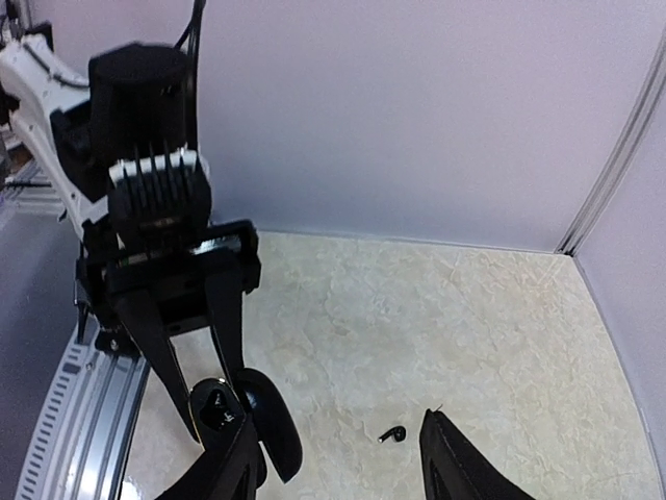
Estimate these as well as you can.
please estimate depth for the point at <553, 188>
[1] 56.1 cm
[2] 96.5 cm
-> 1
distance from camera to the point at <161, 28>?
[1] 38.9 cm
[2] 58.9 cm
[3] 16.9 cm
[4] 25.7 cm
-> 1
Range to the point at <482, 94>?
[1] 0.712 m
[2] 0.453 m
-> 2
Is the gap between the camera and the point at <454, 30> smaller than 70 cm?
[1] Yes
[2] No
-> 1
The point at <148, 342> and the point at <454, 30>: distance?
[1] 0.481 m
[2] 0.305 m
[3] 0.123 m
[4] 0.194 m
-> 1
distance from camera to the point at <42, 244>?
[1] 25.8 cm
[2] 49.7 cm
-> 2
